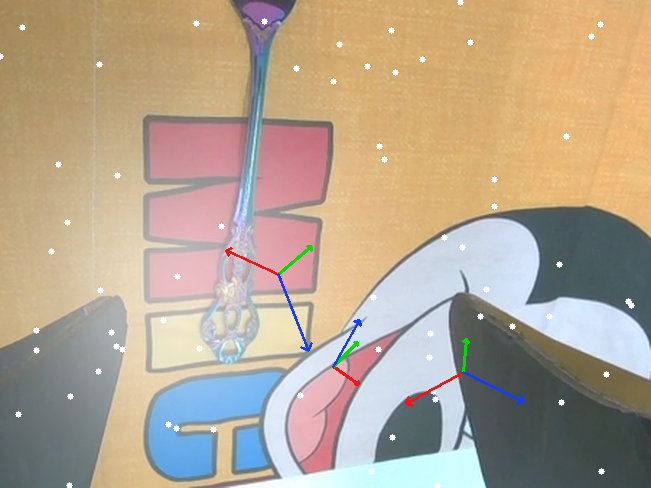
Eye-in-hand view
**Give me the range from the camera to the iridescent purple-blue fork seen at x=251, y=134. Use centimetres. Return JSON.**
{"answer_cm": 21}

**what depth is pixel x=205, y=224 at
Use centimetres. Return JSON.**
{"answer_cm": 22}

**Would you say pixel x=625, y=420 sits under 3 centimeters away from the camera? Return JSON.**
{"answer": false}

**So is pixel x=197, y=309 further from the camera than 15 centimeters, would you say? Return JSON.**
{"answer": true}

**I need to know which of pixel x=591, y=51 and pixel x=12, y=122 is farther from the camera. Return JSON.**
{"answer": "pixel x=591, y=51"}

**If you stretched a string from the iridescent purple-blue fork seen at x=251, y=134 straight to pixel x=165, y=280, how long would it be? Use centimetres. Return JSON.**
{"answer_cm": 7}

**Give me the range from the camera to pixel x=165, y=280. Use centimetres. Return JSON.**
{"answer_cm": 22}

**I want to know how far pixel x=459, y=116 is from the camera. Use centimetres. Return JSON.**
{"answer_cm": 25}

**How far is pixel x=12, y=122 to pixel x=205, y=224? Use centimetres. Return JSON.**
{"answer_cm": 8}

